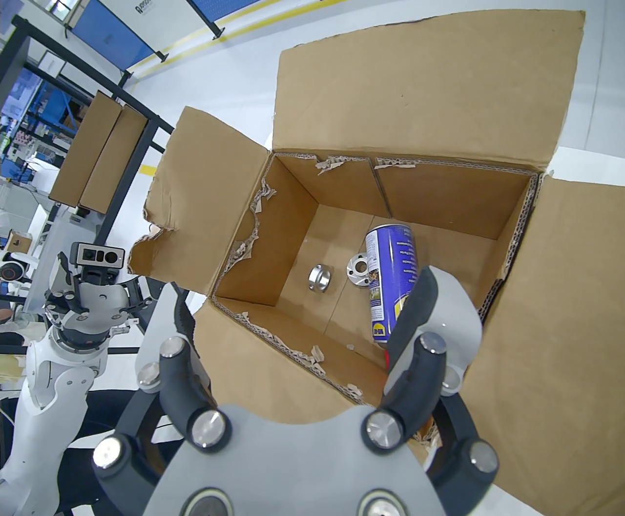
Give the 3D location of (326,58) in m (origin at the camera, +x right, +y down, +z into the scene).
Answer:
(0.018, -0.222, 0.261)

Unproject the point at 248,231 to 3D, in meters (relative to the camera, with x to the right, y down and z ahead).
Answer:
(-0.092, -0.031, 0.351)

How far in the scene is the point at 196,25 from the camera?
6.073ft

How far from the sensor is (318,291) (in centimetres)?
41.4

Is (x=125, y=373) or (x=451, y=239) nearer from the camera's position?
(x=451, y=239)

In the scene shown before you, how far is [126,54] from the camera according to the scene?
7.151ft

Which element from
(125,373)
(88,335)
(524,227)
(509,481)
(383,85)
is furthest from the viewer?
(125,373)

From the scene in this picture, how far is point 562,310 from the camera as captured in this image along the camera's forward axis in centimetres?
15.2

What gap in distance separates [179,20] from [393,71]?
8.815 feet

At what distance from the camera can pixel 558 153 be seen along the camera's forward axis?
0.301 meters

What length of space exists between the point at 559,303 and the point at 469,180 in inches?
4.99

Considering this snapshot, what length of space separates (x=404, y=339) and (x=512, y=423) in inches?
5.88

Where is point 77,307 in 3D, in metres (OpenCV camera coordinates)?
(-0.272, 0.064, 0.261)

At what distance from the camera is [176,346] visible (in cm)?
7.9

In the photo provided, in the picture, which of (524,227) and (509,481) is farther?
(524,227)

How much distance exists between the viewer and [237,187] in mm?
330

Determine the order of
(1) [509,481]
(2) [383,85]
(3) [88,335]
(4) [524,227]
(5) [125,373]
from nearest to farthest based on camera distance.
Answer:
1. (1) [509,481]
2. (4) [524,227]
3. (2) [383,85]
4. (3) [88,335]
5. (5) [125,373]

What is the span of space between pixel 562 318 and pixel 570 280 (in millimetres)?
27

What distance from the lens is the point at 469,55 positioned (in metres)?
0.186

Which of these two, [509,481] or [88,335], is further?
[88,335]

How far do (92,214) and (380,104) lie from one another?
0.746 meters

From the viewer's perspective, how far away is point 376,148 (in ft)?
0.808

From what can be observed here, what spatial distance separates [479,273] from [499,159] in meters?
0.180
